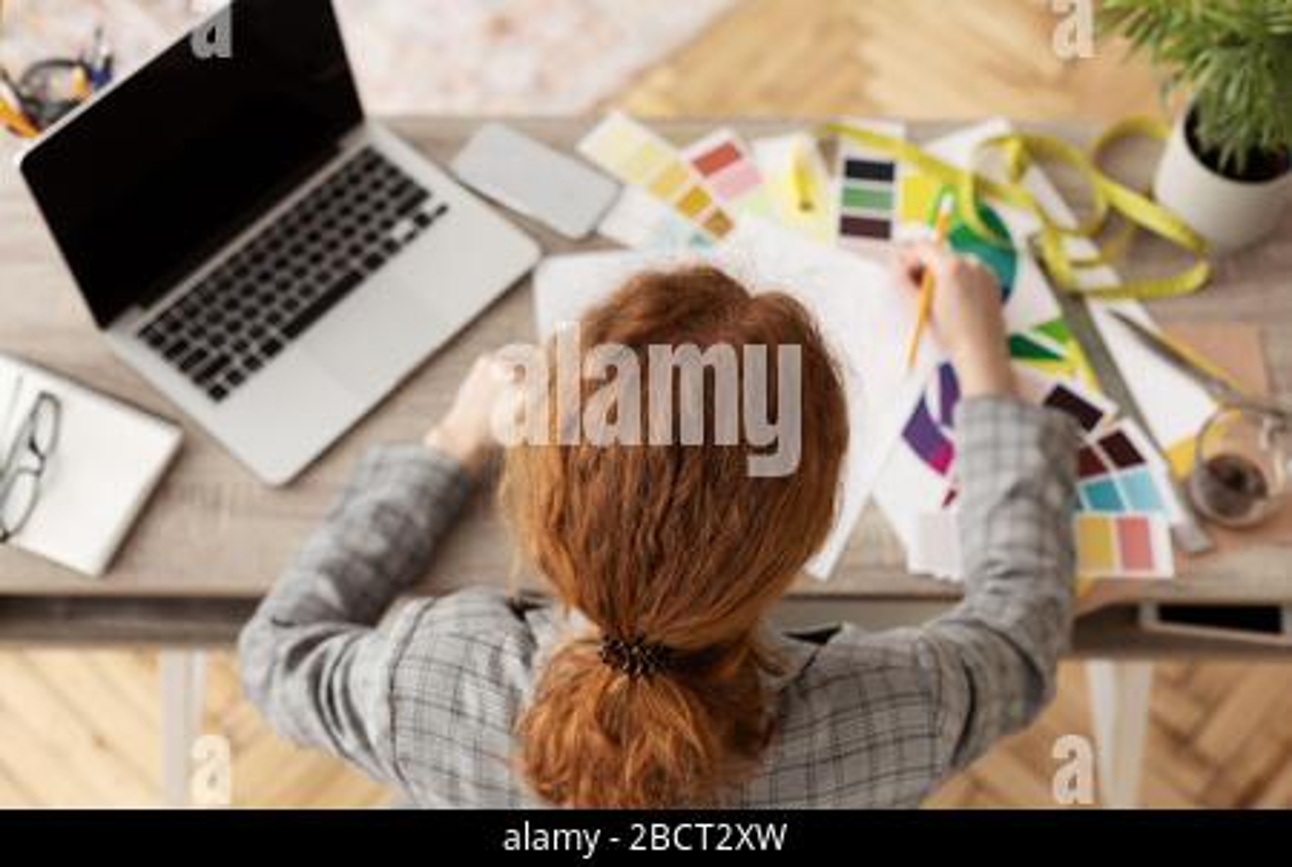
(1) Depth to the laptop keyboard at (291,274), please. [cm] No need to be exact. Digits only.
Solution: 180
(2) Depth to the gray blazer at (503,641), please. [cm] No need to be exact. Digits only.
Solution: 153
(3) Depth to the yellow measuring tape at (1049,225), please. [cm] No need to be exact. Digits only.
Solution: 183
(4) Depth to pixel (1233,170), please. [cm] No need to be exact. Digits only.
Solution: 179
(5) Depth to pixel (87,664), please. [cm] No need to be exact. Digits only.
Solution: 237
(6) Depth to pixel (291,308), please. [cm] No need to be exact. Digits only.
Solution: 179
